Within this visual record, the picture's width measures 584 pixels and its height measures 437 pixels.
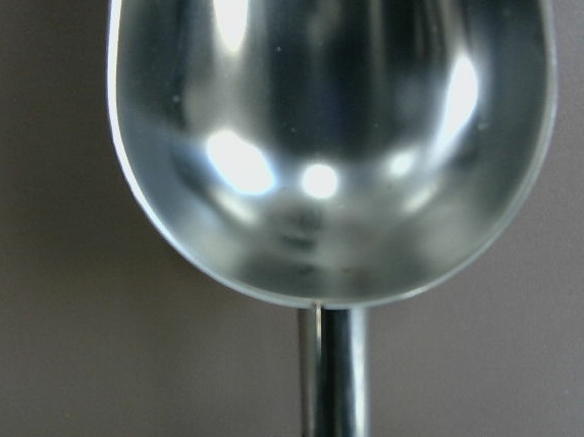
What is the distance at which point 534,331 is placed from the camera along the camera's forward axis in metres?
0.179

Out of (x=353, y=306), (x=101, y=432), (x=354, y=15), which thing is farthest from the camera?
(x=101, y=432)

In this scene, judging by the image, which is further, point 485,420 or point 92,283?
point 485,420

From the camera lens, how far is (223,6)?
0.396 feet

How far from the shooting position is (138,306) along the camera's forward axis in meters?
0.166

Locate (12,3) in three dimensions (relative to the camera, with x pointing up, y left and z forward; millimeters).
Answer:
(62, 80, 132)

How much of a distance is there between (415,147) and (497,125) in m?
0.021

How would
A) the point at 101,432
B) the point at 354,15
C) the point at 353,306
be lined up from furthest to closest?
the point at 101,432, the point at 354,15, the point at 353,306

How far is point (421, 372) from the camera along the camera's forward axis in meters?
0.183

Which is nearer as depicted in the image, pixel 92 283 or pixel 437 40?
pixel 437 40

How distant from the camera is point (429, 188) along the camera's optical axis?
121 millimetres

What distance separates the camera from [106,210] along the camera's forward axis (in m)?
0.154

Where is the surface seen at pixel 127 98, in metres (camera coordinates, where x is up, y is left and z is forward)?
(0.029, 0.039, 0.111)

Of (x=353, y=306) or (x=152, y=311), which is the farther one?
(x=152, y=311)

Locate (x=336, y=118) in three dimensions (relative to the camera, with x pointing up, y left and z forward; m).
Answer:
(0.027, -0.012, 0.126)

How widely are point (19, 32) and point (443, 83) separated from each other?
121mm

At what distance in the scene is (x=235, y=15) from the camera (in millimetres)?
122

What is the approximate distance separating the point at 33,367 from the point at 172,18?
0.444ft

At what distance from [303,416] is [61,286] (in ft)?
0.327

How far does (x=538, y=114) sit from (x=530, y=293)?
0.263ft

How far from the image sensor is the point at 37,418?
179mm

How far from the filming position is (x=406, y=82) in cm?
12.5

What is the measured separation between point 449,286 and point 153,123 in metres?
0.117
